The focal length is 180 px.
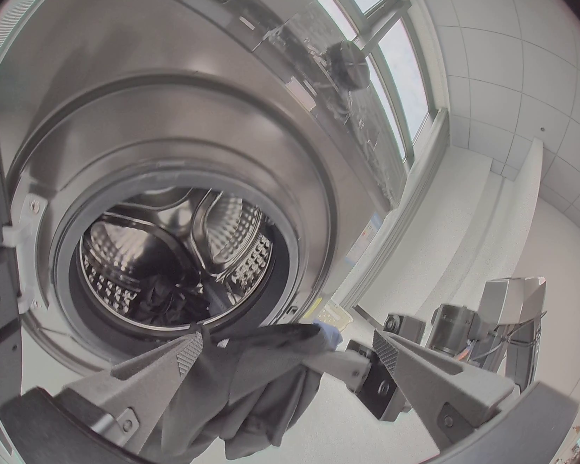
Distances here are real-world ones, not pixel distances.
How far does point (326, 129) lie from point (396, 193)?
0.23 metres

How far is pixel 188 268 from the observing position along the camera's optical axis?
47.7 cm

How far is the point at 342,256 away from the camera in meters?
0.33

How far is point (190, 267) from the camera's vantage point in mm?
480

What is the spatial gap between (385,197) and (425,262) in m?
2.22

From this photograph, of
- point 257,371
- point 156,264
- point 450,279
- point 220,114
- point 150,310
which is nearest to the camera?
point 257,371

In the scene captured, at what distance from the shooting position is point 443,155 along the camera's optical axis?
2021mm

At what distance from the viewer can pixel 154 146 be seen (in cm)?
11.5

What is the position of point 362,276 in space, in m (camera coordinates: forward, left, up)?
(1.826, -0.766, -0.466)

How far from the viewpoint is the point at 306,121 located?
168 millimetres

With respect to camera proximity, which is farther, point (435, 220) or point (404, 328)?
point (435, 220)

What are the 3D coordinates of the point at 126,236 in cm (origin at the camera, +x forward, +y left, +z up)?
(34.4, 39.4, -0.6)

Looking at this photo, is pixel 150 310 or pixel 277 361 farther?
pixel 150 310

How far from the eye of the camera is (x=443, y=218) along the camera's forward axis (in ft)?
6.22

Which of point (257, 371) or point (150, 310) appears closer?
point (257, 371)

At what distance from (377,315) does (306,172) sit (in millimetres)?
2444

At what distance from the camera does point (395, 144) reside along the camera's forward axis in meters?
0.28

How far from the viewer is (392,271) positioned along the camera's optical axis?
83.55 inches

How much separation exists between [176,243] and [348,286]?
1.74 m

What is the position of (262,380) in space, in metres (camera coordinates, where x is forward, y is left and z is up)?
(0.108, 0.020, -0.109)

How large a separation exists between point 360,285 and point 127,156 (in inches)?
85.55

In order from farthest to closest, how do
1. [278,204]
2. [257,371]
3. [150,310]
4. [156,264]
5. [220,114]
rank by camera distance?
1. [156,264]
2. [150,310]
3. [278,204]
4. [220,114]
5. [257,371]

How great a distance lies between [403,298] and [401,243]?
69.5cm
